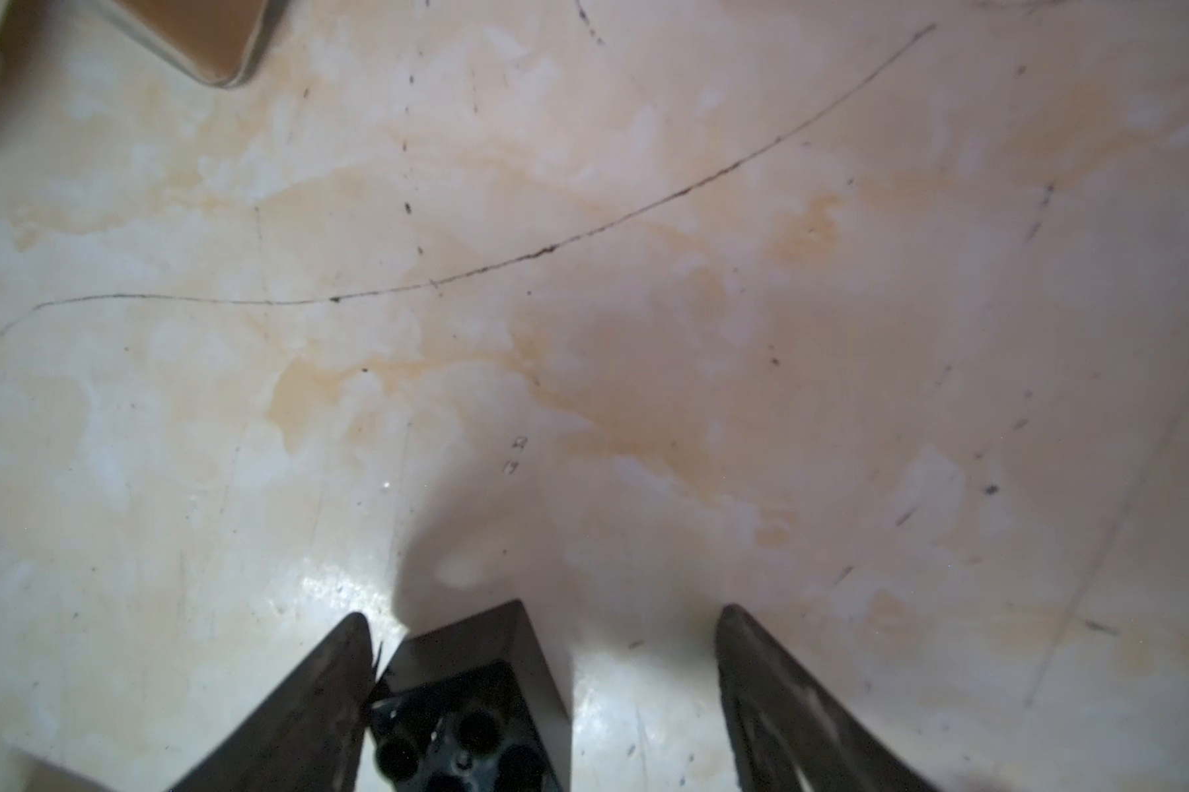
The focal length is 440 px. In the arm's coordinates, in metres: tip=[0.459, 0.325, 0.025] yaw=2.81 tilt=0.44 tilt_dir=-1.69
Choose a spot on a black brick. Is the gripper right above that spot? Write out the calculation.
Black brick: pixel (471, 707)
Spot straight below the gripper: (545, 633)
Error right in the picture: about -0.011 m
Error up in the picture: about -0.004 m
Picture right, in the arm's axes = (cos(yaw), sin(yaw)) = (cos(2.81), sin(2.81)) = (-0.946, 0.326)
Picture up, in the arm's axes = (-sin(yaw), cos(yaw)) = (-0.326, -0.946)
Move = error right * picture right + error up * picture up = -0.011 * (-0.946, 0.326) + (-0.004) * (-0.326, -0.946) = (0.012, 0.000) m
Goal = tip + move = (0.459, 0.325) + (0.012, 0.000) = (0.471, 0.325) m
Distance to move = sqrt(0.012^2 + 0.000^2) = 0.012 m
Lined up (within 0.02 m)? 0.012 < 0.02, so yes
